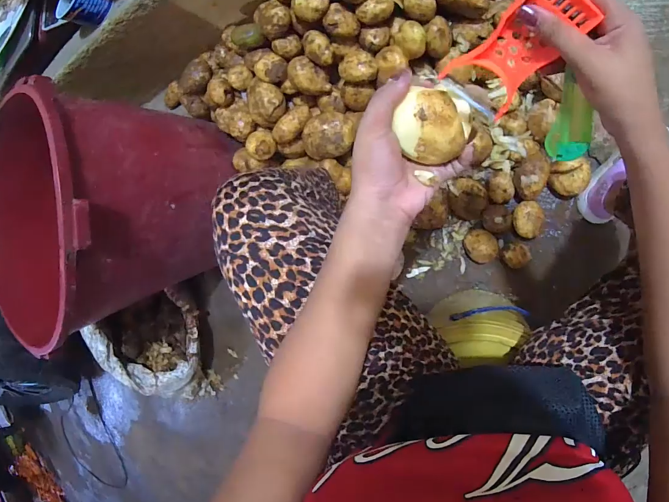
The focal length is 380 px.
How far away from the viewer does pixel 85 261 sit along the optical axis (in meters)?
0.41

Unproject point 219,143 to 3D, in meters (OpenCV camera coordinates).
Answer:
(-0.232, -0.219, 0.719)

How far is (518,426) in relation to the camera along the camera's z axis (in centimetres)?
22.9

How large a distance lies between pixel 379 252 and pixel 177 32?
0.70 m

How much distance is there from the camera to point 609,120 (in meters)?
0.18

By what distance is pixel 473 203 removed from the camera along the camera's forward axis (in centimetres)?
66.5

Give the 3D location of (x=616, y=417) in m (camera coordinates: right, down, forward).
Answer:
(0.269, 0.152, 0.258)

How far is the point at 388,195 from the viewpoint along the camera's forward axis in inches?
11.19

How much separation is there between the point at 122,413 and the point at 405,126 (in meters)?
1.43

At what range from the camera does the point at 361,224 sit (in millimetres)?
289

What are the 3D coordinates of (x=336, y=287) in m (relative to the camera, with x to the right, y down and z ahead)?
(0.002, 0.029, 0.298)

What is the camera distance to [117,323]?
92.1 cm

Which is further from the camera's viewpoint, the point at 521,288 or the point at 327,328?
the point at 521,288

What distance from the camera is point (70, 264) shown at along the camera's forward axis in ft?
1.26

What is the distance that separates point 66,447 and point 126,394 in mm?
940

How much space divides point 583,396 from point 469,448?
14.4cm

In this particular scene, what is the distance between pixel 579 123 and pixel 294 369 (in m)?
0.30

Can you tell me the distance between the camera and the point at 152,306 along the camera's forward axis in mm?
978

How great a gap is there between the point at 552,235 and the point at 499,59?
1.826 feet
